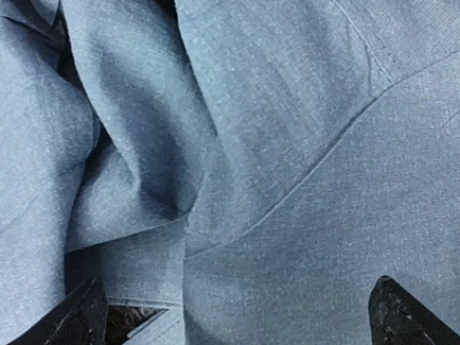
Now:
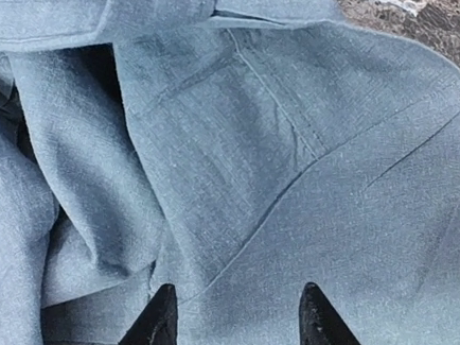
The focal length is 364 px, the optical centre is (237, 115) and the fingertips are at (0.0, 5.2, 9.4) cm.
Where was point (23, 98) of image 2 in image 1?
[68, 6]
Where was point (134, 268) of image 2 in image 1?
[182, 206]
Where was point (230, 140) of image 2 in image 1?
[298, 48]
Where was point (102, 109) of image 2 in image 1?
[156, 18]
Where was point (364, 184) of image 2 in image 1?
[445, 116]
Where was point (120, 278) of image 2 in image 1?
[165, 218]
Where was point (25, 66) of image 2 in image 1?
out of view
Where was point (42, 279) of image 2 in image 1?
[72, 213]
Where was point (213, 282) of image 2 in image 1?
[271, 212]
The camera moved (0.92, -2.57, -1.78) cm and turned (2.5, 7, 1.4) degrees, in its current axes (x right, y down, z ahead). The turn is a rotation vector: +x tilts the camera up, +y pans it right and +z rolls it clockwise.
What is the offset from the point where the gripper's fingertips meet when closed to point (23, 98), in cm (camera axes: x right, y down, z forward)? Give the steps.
Match in image 1: (68, 6)
Lens distortion: too large to triangulate
Estimated depth ≈ 12.9 cm
Right of the camera ≈ -8.6 cm
Down from the camera ≈ -0.7 cm
Offset = (right, down, depth) - fingertips = (-8.6, -0.7, 12.9) - (0.0, 5.2, 9.4) = (-8.6, -5.9, 3.5) cm
Between the fingers? no
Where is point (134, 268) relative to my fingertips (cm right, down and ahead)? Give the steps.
Match in image 1: (182, 206)
Lens distortion: too large to triangulate
Estimated depth ≈ 14.2 cm
Right of the camera ≈ -4.4 cm
Down from the camera ≈ 6.5 cm
Offset = (right, down, depth) - fingertips = (-4.4, 6.5, 14.2) - (0.0, 5.2, 9.4) = (-4.4, 1.3, 4.8) cm
Between the fingers? no
